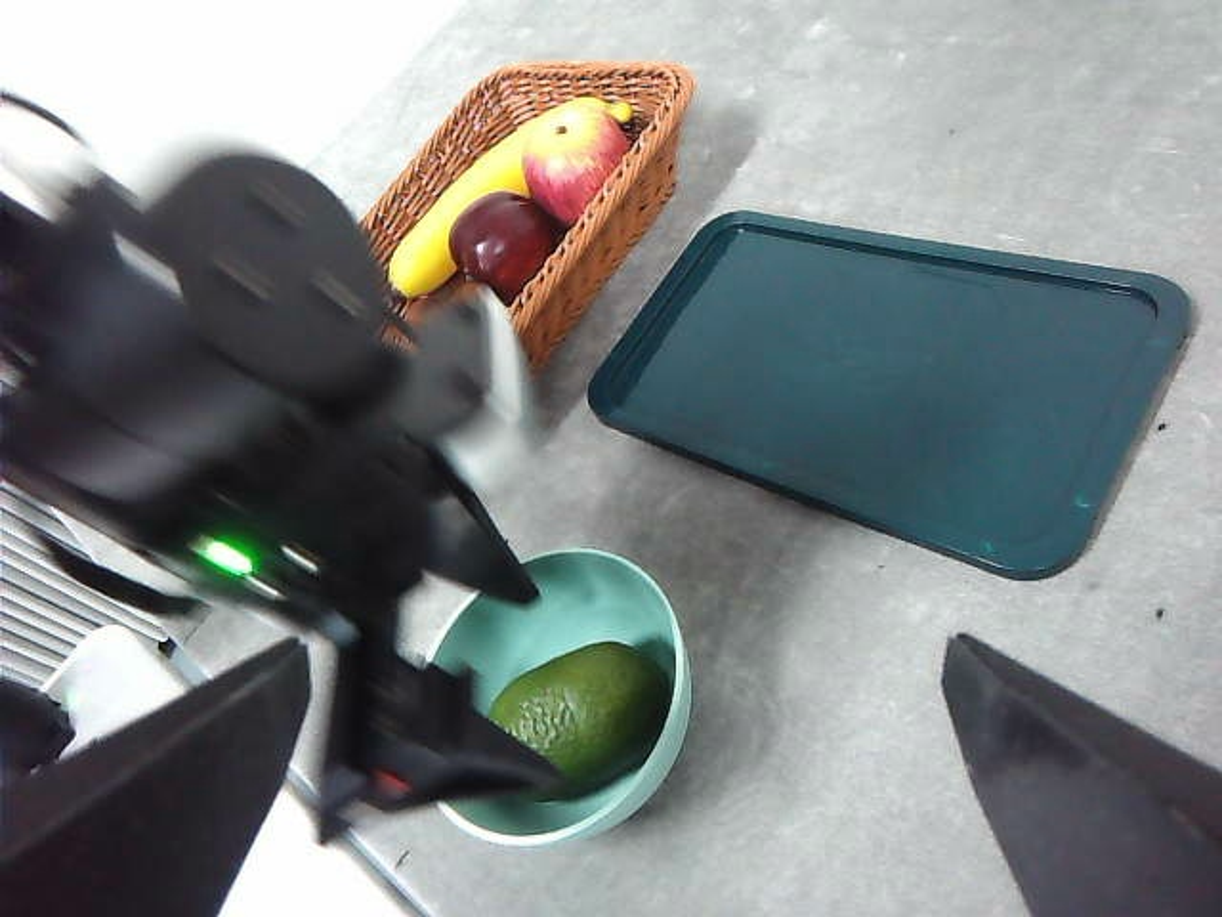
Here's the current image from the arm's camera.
The dark teal tray at [898, 383], length end to end in meters? A rough figure will do. Just the number.
Answer: 0.27
What depth would a depth sensor at the camera report for the bowl at [650, 640] in meters? A rough figure will do. Just the number.
Answer: 0.38
The dark teal tray at [898, 383] is how far from the camera in meters? A rough figure will do. Just the number.
Answer: 0.42
